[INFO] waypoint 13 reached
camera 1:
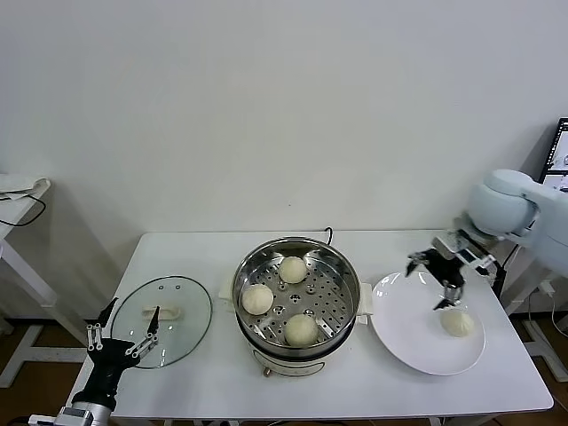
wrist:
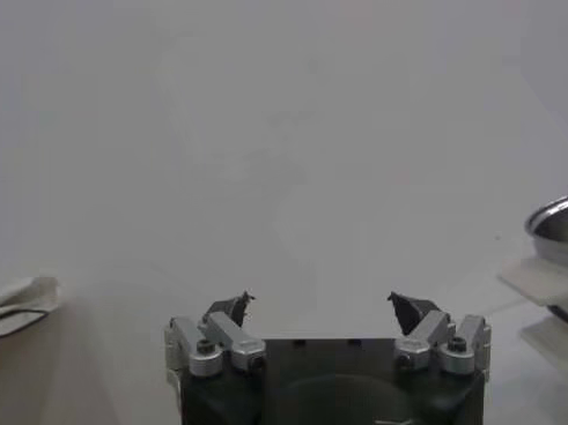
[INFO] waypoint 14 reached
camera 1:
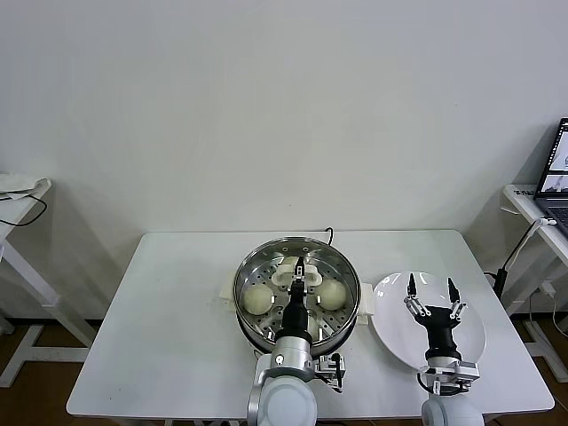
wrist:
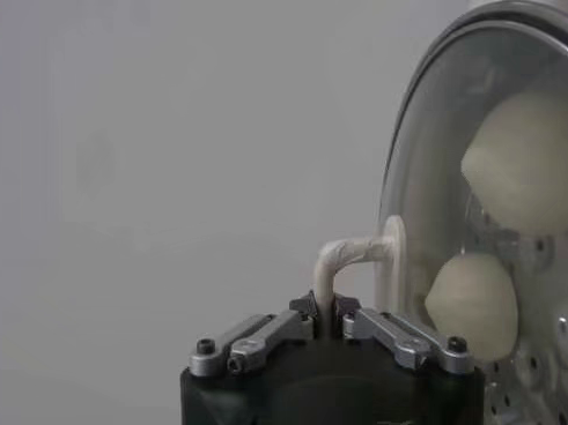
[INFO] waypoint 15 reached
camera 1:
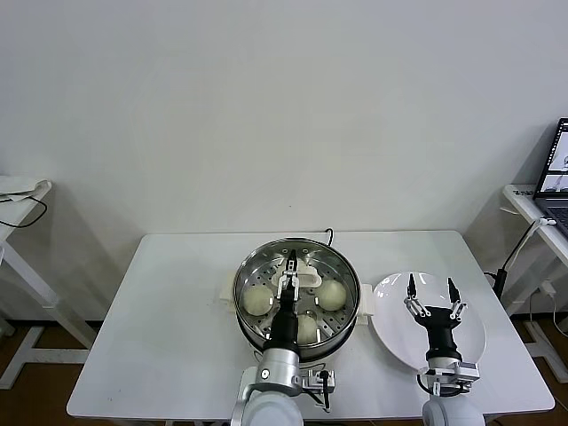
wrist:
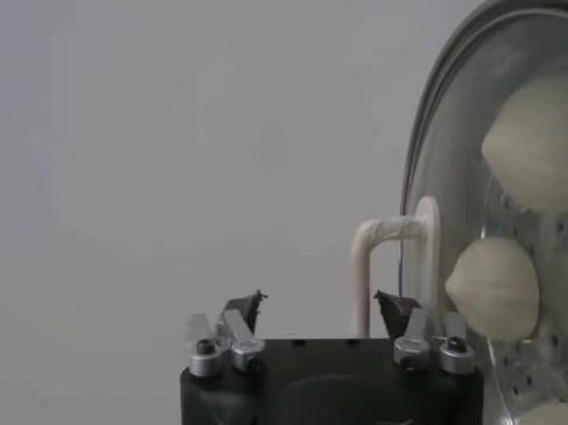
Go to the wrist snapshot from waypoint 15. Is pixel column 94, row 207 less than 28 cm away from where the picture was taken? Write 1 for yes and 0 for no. 0
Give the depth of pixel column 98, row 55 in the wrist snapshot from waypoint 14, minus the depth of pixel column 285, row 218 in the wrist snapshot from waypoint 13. -11.4 cm
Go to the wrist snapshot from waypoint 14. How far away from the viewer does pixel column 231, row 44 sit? ~55.2 cm
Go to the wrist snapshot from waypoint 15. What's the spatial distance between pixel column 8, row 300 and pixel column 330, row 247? ~47.7 cm
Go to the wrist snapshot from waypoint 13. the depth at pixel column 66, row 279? ~66.5 cm
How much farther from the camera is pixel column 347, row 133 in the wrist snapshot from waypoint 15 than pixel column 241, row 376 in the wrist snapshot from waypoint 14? 43.3 cm
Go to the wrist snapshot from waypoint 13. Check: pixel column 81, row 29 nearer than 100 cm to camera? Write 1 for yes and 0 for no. 1
